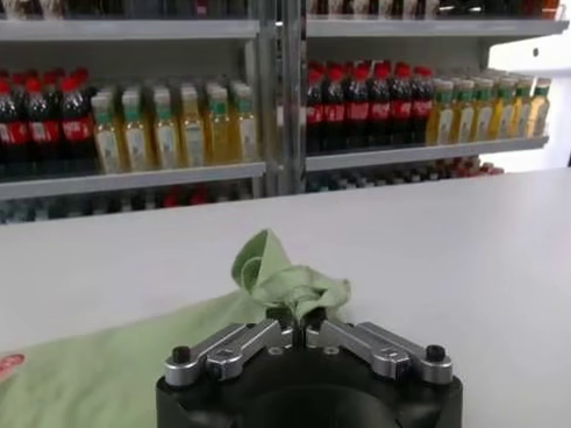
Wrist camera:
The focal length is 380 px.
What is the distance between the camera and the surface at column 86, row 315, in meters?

0.339 meters

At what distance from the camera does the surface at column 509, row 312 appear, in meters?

0.347 meters

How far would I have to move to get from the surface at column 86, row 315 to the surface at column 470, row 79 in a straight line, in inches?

51.1 inches

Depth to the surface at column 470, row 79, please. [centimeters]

124.6 centimeters

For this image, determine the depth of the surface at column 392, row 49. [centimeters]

143.5 centimeters

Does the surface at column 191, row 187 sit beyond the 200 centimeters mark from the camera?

no

